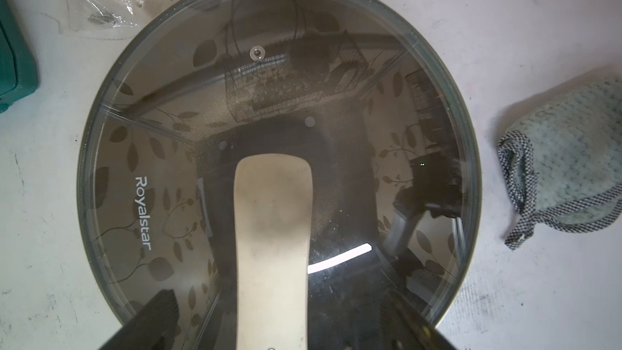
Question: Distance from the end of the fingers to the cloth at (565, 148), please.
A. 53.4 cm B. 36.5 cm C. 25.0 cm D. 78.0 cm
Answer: B.

